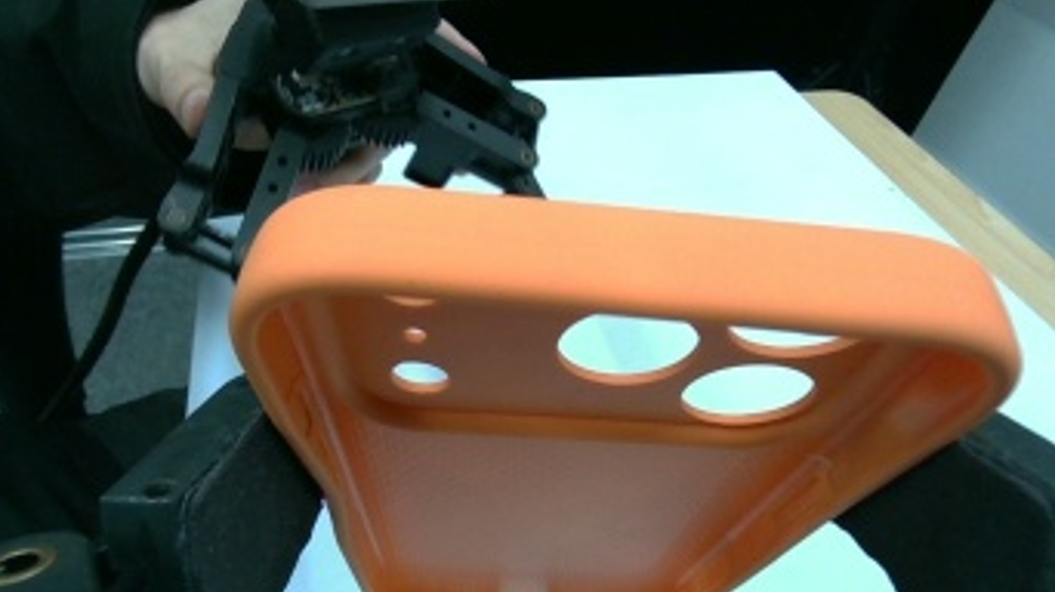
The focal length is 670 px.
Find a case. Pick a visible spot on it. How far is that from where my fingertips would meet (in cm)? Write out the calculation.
Where the fingertips would meet: pixel (566, 392), depth ≈ 11.2 cm
Case: pixel (603, 448), depth ≈ 8.6 cm
Ahead = object depth - fingertip depth = 8.6 - 11.2 = -2.6 cm
Right of the fingertips ≈ 0.3 cm
Down from the fingertips ≈ 0.6 cm
Total distance = sqrt(ahead^2 + right^2 + down^2) = sqrt((-2.6)^2 + 0.3^2 + 0.6^2) = 2.7 cm
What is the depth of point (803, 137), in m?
0.556
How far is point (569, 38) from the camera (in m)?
1.164
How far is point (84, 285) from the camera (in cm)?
129.4
